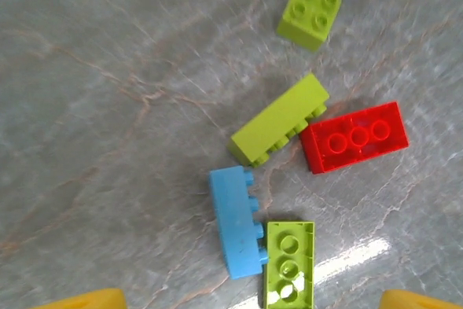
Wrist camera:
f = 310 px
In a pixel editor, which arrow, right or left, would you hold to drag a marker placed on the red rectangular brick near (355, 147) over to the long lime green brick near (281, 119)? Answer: left
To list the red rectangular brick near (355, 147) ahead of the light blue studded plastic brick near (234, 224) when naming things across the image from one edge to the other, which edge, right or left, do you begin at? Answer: right
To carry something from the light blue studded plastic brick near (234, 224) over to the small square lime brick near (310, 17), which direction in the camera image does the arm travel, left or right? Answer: right
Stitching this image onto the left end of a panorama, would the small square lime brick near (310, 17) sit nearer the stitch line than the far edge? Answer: yes
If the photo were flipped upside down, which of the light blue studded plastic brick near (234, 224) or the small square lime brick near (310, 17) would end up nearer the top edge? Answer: the light blue studded plastic brick
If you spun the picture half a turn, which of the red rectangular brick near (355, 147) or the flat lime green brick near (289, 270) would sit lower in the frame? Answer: the red rectangular brick
